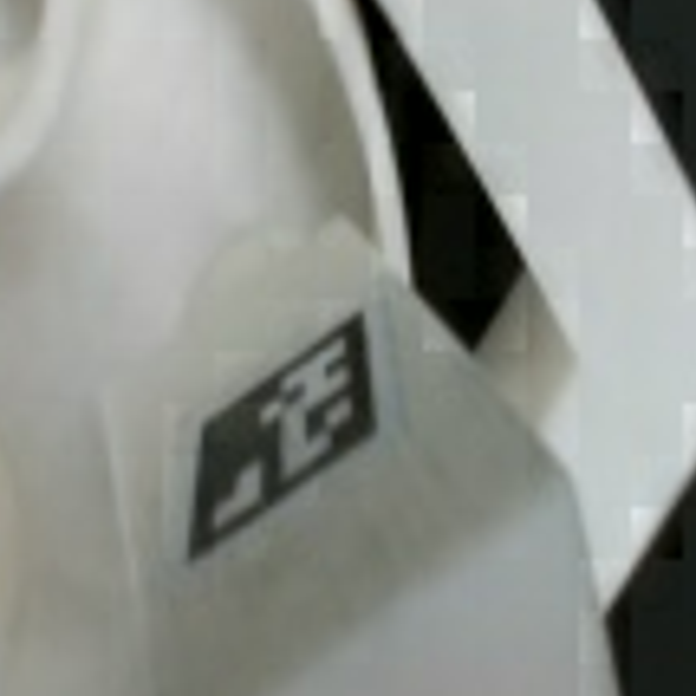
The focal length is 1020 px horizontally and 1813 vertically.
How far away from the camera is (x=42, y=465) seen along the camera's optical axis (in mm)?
162

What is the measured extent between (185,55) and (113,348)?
0.028 metres

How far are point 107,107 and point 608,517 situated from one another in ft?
0.263

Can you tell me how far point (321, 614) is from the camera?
8.3 cm

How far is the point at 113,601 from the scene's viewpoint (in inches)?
6.56

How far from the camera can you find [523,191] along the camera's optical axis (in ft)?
0.452

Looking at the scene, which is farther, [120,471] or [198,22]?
[198,22]

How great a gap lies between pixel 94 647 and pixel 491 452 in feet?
0.326

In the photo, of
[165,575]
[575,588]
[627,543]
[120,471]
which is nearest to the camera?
[575,588]

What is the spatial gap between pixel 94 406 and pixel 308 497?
0.073m

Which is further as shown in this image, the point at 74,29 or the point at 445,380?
the point at 74,29

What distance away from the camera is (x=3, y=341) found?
0.520 feet

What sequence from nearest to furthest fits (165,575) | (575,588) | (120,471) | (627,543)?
(575,588) < (165,575) < (120,471) < (627,543)

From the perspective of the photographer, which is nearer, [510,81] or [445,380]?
[445,380]

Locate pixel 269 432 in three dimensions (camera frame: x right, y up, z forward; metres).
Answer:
(-0.008, -0.005, 0.110)

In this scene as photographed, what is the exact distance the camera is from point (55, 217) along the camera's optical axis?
15.5 cm

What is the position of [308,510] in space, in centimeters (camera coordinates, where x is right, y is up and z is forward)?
(-0.4, -0.8, 9.5)

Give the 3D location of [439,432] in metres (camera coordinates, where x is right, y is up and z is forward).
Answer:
(0.008, -0.004, 0.092)

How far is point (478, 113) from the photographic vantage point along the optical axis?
13.5cm

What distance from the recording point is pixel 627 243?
140 millimetres

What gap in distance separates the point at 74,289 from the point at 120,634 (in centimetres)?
3.2

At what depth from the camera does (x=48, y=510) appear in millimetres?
163
